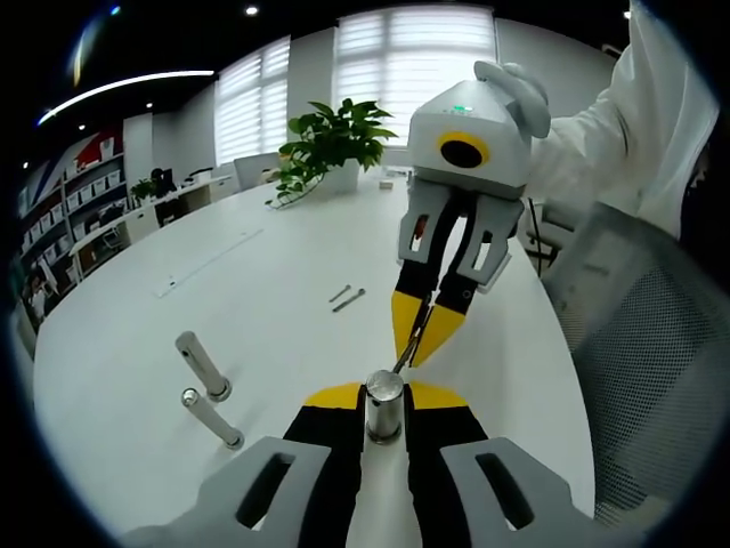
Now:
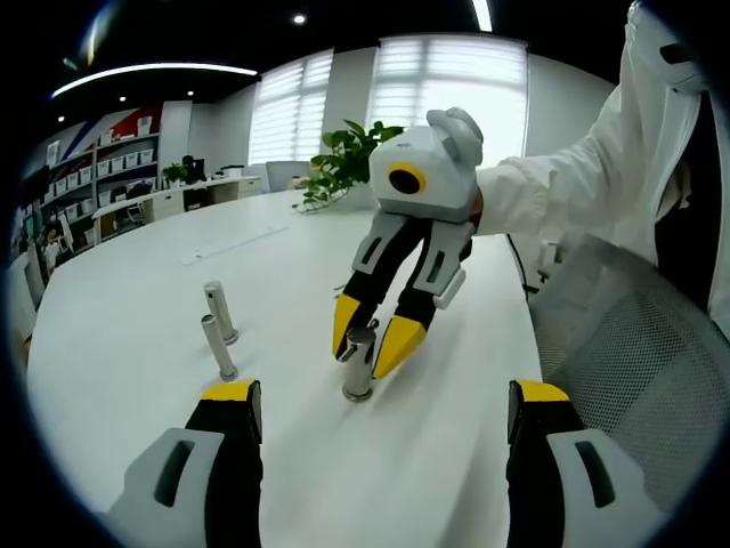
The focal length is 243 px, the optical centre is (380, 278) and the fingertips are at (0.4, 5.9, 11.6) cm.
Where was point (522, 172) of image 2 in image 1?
[559, 136]
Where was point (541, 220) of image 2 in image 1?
[573, 186]
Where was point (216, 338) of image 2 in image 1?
[203, 410]
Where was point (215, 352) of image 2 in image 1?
[206, 423]
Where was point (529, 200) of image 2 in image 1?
[566, 165]
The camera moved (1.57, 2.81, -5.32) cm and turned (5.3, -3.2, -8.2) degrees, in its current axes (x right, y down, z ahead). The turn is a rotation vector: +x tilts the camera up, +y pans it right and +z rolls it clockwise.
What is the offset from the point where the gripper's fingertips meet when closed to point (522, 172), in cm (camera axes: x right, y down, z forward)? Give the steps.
Match in image 1: (559, 136)
Lens distortion: too large to triangulate
Estimated depth ≈ 21.0 cm
Right of the camera ≈ 15.4 cm
Down from the camera ≈ -11.4 cm
Offset = (right, down, depth) - fingertips = (15.4, -11.4, 21.0) - (0.4, 5.9, 11.6) = (15.0, -17.3, 9.4) cm
Would the fingertips close on that exact spot? no
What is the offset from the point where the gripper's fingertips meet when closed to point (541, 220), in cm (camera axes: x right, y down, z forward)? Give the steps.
Match in image 1: (573, 186)
Lens distortion: too large to triangulate
Estimated depth ≈ 22.2 cm
Right of the camera ≈ 18.0 cm
Down from the camera ≈ -6.5 cm
Offset = (right, down, depth) - fingertips = (18.0, -6.5, 22.2) - (0.4, 5.9, 11.6) = (17.6, -12.4, 10.6) cm
Would the fingertips close on that exact spot? no
